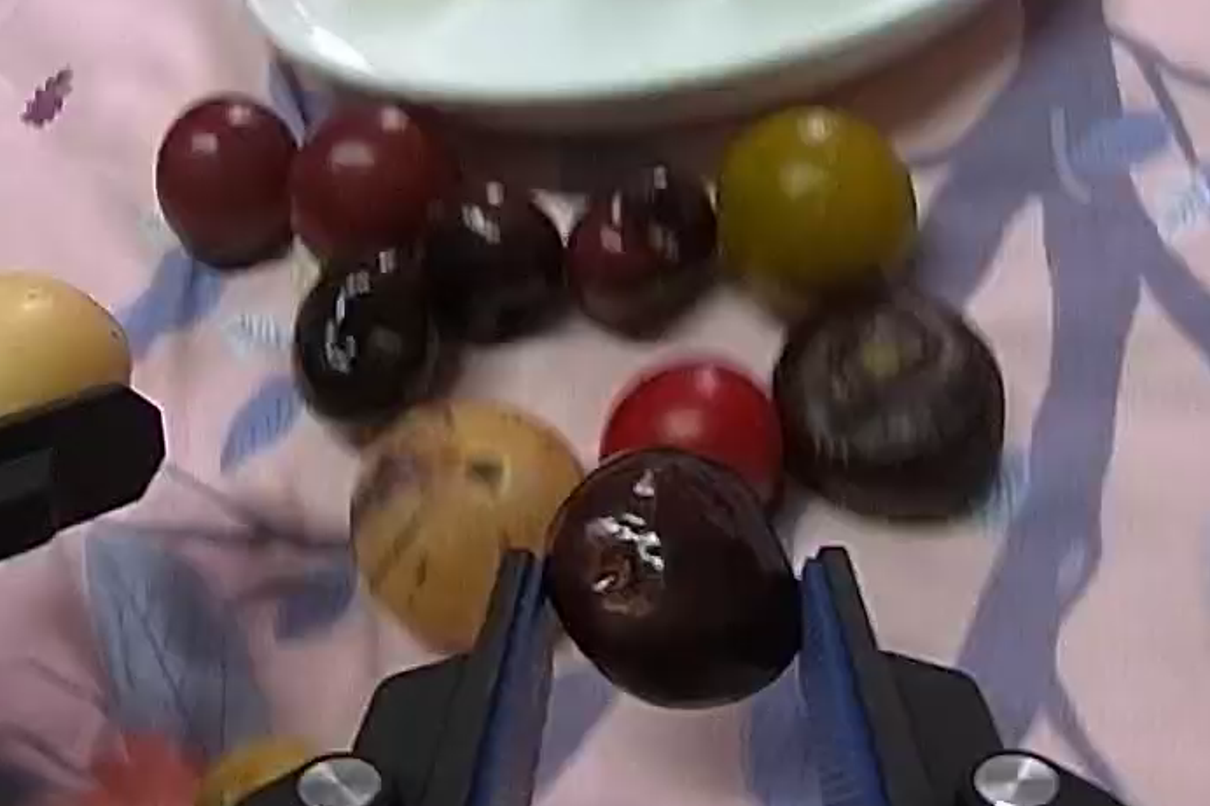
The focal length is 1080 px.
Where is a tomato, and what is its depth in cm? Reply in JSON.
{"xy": [691, 418], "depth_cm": 17.5}
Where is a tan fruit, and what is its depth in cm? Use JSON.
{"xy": [460, 514], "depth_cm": 16.5}
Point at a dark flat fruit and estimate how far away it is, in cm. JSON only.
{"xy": [889, 399], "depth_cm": 18.0}
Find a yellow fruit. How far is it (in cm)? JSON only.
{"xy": [6, 355], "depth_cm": 13.5}
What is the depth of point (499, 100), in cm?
22.7
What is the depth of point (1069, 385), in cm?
19.5
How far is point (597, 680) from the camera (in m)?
0.177
